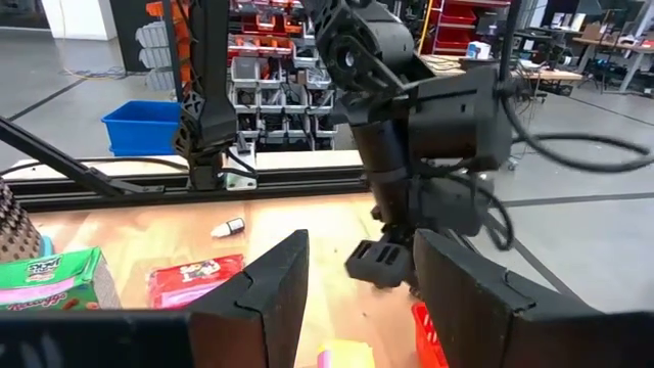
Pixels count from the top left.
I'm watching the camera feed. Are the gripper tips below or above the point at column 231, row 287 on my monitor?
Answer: Above
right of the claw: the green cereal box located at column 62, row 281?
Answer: No
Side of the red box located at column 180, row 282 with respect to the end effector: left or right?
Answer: left
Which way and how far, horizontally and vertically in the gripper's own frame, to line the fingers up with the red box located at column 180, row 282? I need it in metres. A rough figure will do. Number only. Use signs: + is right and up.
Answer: -0.12, -0.10
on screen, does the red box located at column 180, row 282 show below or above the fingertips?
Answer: Below
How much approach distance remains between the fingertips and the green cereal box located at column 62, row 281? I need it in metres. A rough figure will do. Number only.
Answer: 0.11
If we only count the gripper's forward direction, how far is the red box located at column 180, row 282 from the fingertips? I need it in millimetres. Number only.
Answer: 110
